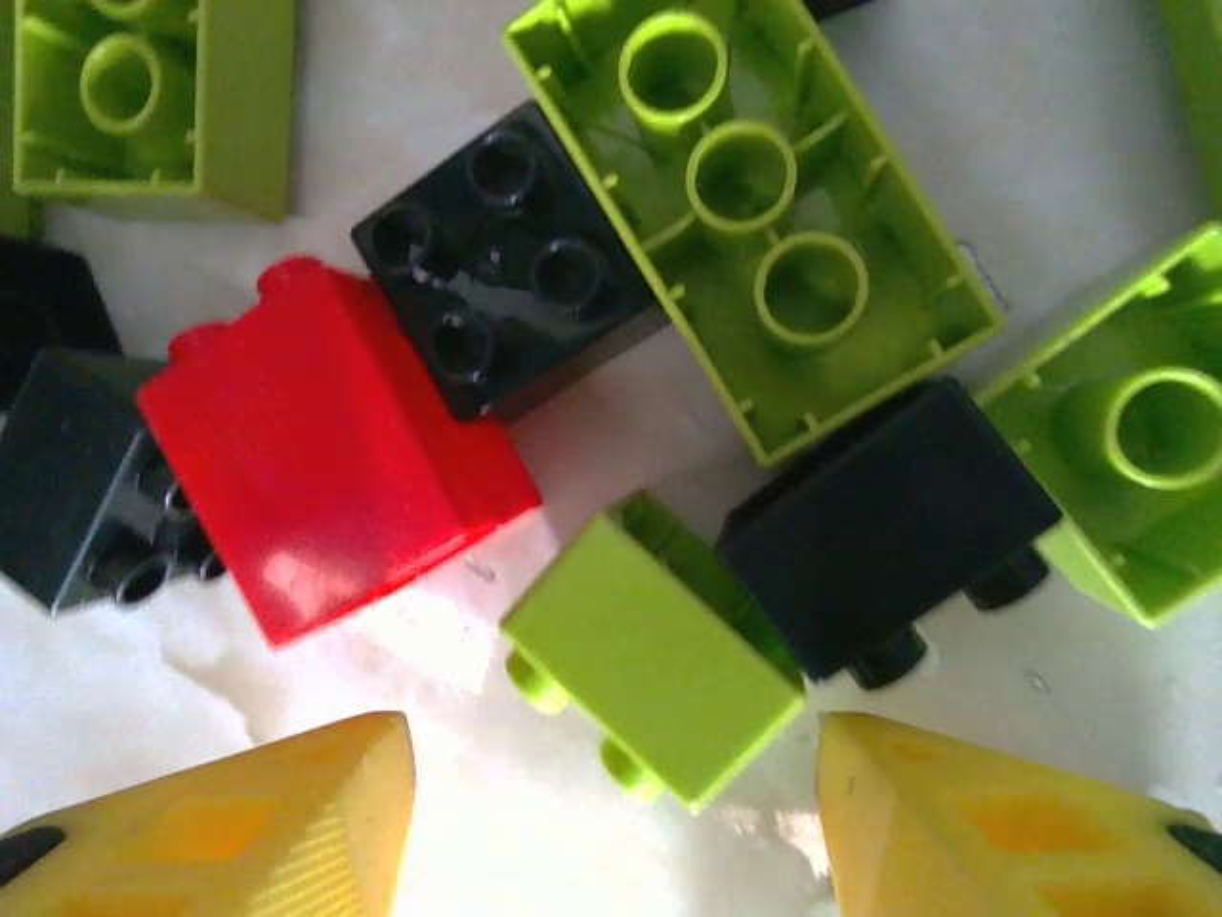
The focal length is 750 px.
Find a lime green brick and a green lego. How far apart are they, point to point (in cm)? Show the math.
Lime green brick: at (155, 104), depth ≈ 10.5 cm
Green lego: at (638, 629), depth ≈ 8.5 cm
Offset across the image ≈ 9.7 cm
Depth offset = 10.5 - 8.5 = 2.0 cm
Straight-line distance = sqrt(offset across the image^2 + depth offset^2) = sqrt(9.7^2 + 2.0^2) = 9.9 cm
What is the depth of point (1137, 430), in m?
0.09
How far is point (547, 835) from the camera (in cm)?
12.2
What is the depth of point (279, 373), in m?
0.09
